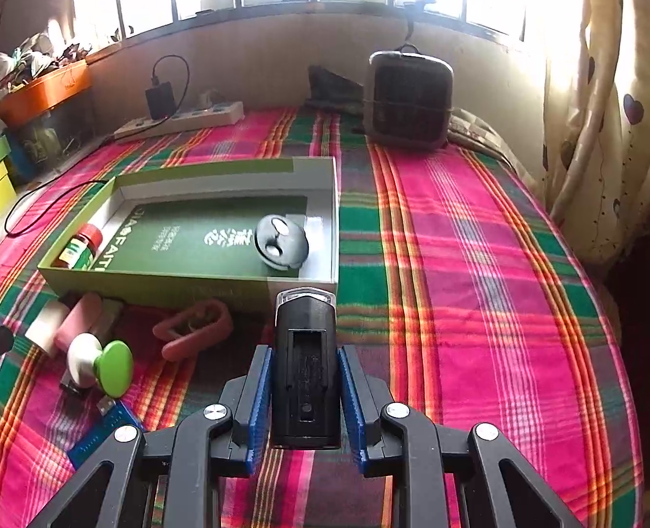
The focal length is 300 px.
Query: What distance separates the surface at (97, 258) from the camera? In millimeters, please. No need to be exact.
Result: 213 mm
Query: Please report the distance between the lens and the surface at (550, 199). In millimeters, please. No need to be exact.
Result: 395 mm
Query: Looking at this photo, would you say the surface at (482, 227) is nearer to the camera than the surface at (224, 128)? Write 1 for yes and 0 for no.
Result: 1
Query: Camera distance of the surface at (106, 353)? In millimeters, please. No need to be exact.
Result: 122 mm
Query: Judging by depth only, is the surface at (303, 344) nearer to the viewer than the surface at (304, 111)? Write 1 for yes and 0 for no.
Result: 1
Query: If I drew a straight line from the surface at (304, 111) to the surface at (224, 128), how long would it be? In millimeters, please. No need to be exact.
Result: 149 mm
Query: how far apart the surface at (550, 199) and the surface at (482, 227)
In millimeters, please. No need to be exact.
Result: 287 mm
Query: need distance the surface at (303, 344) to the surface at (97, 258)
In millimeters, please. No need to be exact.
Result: 224 mm
